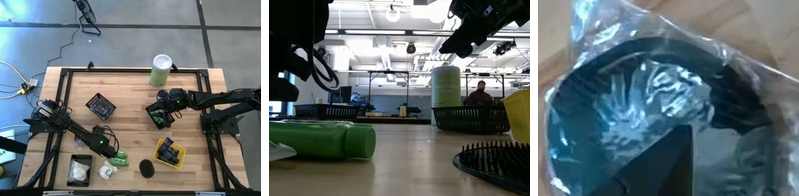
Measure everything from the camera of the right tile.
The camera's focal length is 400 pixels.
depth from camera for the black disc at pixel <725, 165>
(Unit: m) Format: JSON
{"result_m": 0.123}
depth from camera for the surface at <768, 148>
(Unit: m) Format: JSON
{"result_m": 0.121}
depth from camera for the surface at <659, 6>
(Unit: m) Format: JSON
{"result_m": 0.129}
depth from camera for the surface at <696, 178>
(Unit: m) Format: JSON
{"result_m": 0.126}
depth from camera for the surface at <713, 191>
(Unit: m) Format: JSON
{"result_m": 0.126}
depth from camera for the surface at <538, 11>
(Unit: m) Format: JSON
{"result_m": 0.157}
